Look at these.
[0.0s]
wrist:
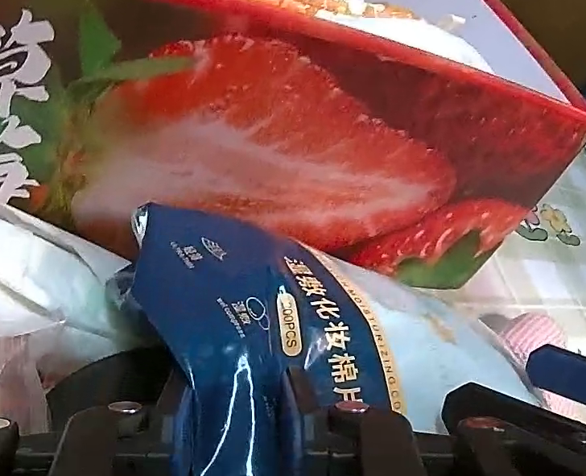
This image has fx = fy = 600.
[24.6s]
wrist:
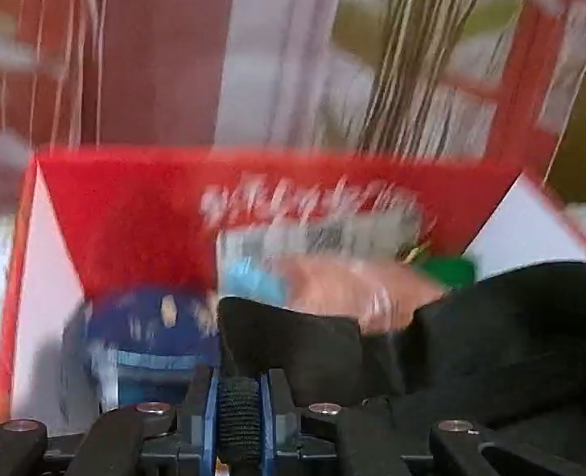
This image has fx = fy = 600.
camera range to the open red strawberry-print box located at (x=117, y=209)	13 inches
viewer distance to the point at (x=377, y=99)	23 inches
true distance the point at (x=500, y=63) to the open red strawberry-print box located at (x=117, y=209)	17 inches
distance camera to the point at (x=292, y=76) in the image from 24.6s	22 inches
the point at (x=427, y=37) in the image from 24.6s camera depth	22 inches
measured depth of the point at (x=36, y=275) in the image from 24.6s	10 inches
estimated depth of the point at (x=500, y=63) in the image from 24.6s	23 inches
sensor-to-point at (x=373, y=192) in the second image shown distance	15 inches
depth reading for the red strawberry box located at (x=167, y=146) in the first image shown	8 inches
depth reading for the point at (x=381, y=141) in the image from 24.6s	24 inches
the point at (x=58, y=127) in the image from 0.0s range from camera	7 inches
